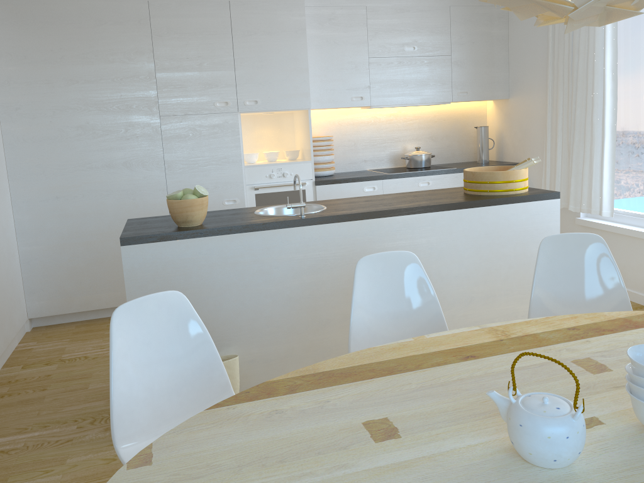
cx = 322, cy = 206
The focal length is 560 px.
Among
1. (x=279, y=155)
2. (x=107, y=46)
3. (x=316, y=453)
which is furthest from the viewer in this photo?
(x=279, y=155)

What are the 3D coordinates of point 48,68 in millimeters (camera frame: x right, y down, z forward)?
(-1977, -992, 4017)

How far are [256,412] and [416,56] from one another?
419 cm

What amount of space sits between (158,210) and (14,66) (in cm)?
142

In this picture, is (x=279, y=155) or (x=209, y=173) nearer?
(x=209, y=173)

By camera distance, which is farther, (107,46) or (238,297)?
(107,46)

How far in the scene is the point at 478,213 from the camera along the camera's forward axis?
3073 millimetres

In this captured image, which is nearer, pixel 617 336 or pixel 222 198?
pixel 617 336

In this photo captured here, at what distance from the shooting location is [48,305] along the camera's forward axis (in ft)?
13.8

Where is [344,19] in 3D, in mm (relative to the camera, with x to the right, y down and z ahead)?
(191, -1598, 4767)

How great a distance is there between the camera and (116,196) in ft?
14.0

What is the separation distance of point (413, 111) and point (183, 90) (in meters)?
2.29

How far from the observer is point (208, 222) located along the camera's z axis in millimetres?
2848

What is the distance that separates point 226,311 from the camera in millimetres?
2756

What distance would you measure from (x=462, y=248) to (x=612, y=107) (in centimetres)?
190

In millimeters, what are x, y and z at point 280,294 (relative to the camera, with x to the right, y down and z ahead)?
(-209, 444, 2821)

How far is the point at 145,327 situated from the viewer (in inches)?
70.1

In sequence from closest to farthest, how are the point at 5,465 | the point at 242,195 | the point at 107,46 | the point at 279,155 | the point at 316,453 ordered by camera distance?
the point at 316,453 < the point at 5,465 < the point at 107,46 < the point at 242,195 < the point at 279,155

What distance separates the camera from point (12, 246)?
13.0 feet

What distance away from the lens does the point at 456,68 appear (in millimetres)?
5101

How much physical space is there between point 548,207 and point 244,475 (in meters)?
2.59

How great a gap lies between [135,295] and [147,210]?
1807 millimetres

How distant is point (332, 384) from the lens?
1.48 meters
